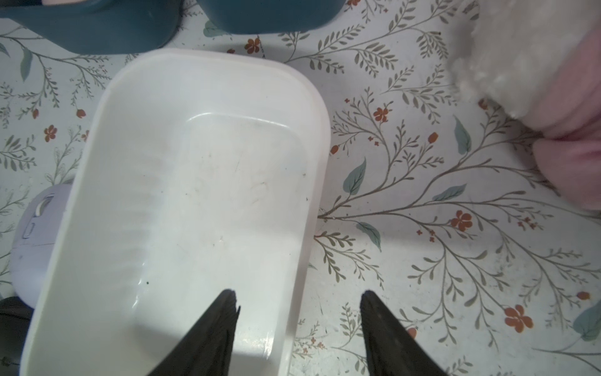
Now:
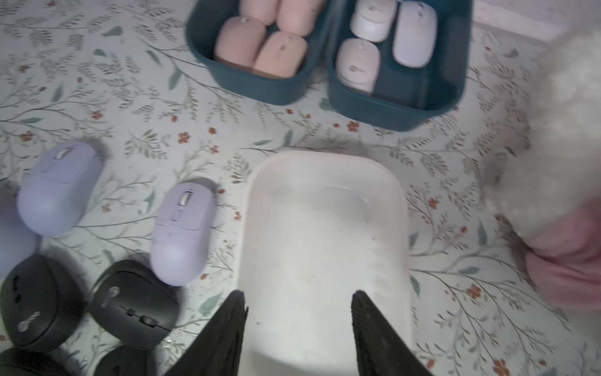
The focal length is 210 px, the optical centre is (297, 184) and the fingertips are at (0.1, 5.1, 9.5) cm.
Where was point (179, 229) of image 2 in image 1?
[32, 247]
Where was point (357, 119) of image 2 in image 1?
[255, 32]
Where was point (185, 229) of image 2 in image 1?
[38, 245]
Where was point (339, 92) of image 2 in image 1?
out of view
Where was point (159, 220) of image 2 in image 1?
[14, 242]
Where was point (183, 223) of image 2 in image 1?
[35, 238]
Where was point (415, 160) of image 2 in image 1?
[347, 63]
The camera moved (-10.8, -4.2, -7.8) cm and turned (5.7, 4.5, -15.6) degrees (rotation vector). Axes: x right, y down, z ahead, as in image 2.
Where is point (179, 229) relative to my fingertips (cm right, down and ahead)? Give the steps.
Same point in image 1: (32, 247)
Lens distortion: small
Corrected for the turn = (32, 247) rotated by (-5.7, -4.5, 15.6) degrees = (-33, 192)
Shift in x = -33 - 179 = -212 px
Pixels from centre = -33 - 297 = -330 px
Depth = (focal length * move right - pixels from centre * move ahead) / shift = (210 * (-10.8) - (-330) * (-7.8)) / (-212) = (-2268 - 2574) / (-212) = -4842 / (-212) = 22.8 cm
Right of the camera ~ -12.8 cm
Down from the camera ~ 4.5 cm
Offset = (right, down, depth) - fingertips = (-12.8, 4.5, 22.8) - (0.1, 5.1, 9.5) = (-12.9, -0.6, 13.3) cm
Between the fingers? no
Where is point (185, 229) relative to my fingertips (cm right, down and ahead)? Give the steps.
Same point in image 1: (38, 245)
Lens distortion: small
Corrected for the turn = (38, 245) rotated by (-5.7, -4.5, 15.6) degrees = (-25, 191)
Shift in x = -25 - 185 = -210 px
Pixels from centre = -25 - 297 = -322 px
Depth = (focal length * move right - pixels from centre * move ahead) / shift = (210 * (-10.8) - (-322) * (-7.8)) / (-210) = (-2268 - 2511.6) / (-210) = -4779.6 / (-210) = 22.8 cm
Right of the camera ~ -12.2 cm
Down from the camera ~ 4.5 cm
Offset = (right, down, depth) - fingertips = (-12.2, 4.5, 22.8) - (0.1, 5.1, 9.5) = (-12.3, -0.6, 13.3) cm
Between the fingers? no
